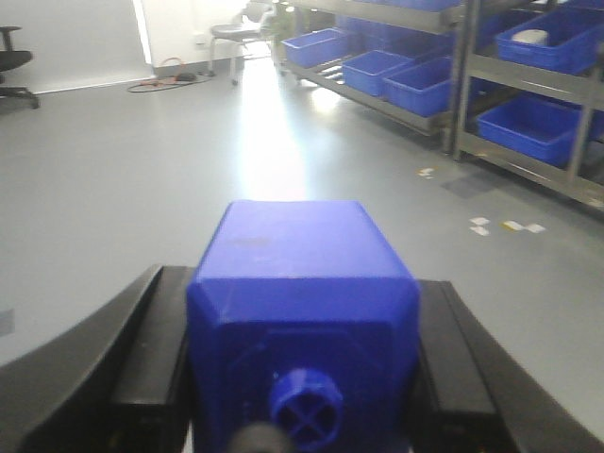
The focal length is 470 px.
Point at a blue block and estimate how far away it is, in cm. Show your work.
Position in the image: (303, 299)
Endpoints: (189, 327), (417, 327)
Apparent size = 417 - 189 = 228 px
Actual size ≈ 4.0 cm
Distance = focal length · actual size / apparent size = 470 · 4.0 / 228 = 8.2 cm
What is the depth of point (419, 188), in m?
2.27
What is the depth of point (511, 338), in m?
1.47
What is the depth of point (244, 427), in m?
0.08
